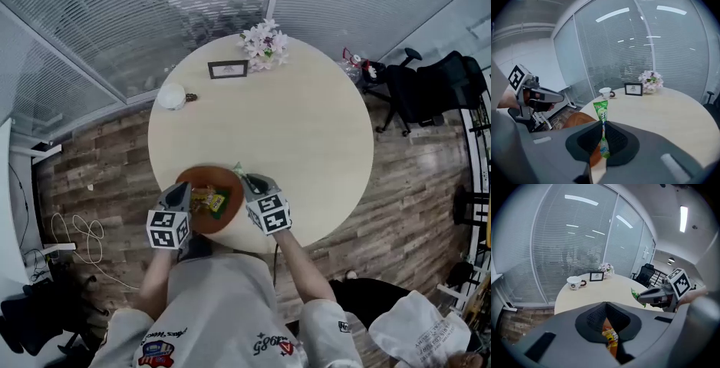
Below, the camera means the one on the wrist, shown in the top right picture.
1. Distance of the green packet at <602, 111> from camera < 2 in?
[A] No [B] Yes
[A] No
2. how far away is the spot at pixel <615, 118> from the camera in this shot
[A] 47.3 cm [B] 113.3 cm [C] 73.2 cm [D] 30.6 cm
[D] 30.6 cm
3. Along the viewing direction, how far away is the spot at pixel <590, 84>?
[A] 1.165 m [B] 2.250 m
[A] 1.165 m
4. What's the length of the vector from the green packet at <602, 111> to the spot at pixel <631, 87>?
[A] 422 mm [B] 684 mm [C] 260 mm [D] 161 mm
[A] 422 mm
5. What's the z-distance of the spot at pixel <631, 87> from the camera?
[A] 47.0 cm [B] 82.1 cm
[A] 47.0 cm
